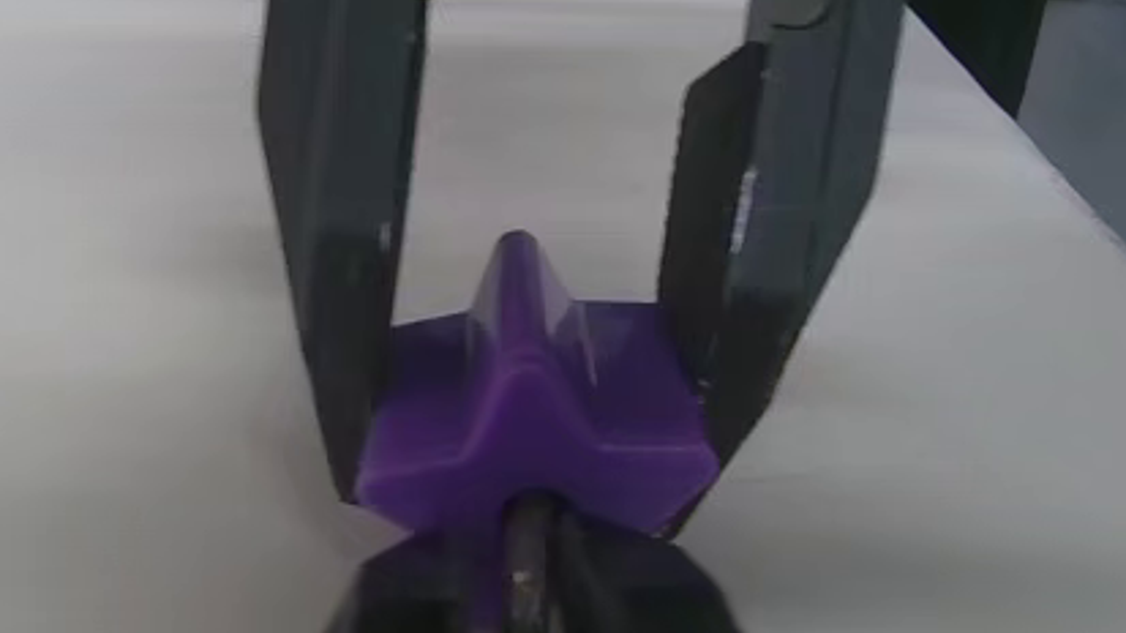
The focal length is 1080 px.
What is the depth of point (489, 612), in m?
0.10
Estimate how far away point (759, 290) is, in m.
0.10
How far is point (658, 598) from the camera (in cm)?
7.8
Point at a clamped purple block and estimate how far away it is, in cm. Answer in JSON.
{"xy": [538, 391], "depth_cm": 9.5}
